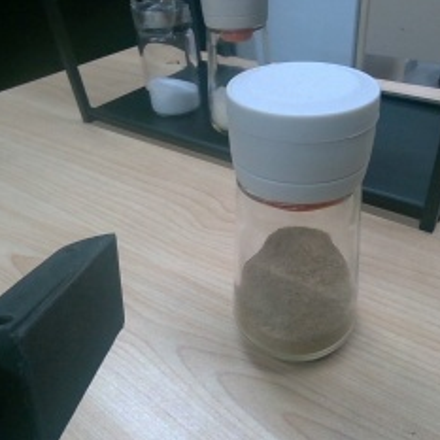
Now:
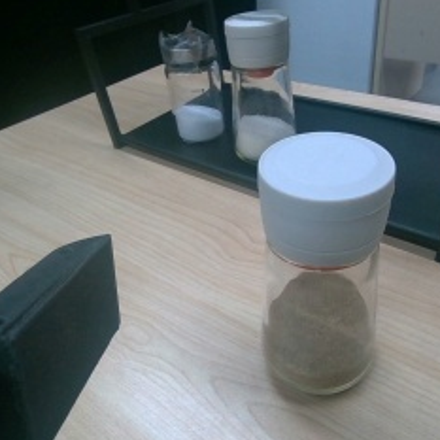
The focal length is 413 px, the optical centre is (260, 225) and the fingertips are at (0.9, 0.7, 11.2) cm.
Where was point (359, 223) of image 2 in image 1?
[343, 146]
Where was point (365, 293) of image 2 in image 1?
[347, 245]
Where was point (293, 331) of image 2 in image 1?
[268, 292]
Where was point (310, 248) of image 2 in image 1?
[287, 179]
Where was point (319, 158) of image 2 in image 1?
[297, 80]
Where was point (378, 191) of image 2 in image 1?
[364, 107]
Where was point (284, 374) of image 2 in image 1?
[257, 340]
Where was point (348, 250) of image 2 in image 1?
[330, 181]
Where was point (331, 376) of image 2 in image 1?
[309, 340]
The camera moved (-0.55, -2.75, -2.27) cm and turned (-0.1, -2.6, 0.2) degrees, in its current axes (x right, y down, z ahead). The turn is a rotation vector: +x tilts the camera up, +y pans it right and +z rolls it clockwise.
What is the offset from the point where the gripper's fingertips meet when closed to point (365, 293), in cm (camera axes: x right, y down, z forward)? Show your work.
Same point in image 1: (347, 245)
Lens distortion: small
Without the rotation = (347, 245) rotated by (0.1, 2.6, -0.2) degrees = (367, 244)
Disparity in y = 244 - 293 = -49 px
Pixels from centre = 244 - 225 = 19 px
Depth = (focal length * move down - pixels from centre * move ahead) / disparity = (413 * (-2.75) - 19 * (-2.27)) / (-49) = (-1135.75 - (-43.13)) / (-49) = -1092.62 / (-49) = 22.3 cm
Right of the camera = (x - centre x) * depth / focal length = (365 - 260) * 22.3 / 413 = 5.7 cm
Down from the camera = (y - centre y) * depth / focal length = (293 - 225) * 22.3 / 413 = 3.7 cm
From the fingertips = (right, down, depth) - fingertips = (5.7, 3.7, 22.3) - (0.9, 0.7, 11.2) = (4.8, 3.0, 11.1) cm
Between the fingers? no
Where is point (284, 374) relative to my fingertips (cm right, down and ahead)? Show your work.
Same point in image 1: (257, 340)
Lens distortion: small
Without the rotation = (257, 340) rotated by (0.1, 2.6, -0.2) degrees = (276, 339)
Disparity in y = 339 - 374 = -35 px
Pixels from centre = 339 - 225 = 114 px
Depth = (focal length * move down - pixels from centre * move ahead) / disparity = (413 * (-2.75) - 114 * (-2.27)) / (-35) = (-1135.75 - (-258.78)) / (-35) = -876.97 / (-35) = 25.1 cm
Right of the camera = (x - centre x) * depth / focal length = (284 - 260) * 25.1 / 413 = 1.5 cm
Down from the camera = (y - centre y) * depth / focal length = (374 - 225) * 25.1 / 413 = 9.1 cm
From the fingertips = (right, down, depth) - fingertips = (1.5, 9.1, 25.1) - (0.9, 0.7, 11.2) = (0.6, 8.4, 13.9) cm
Between the fingers? no
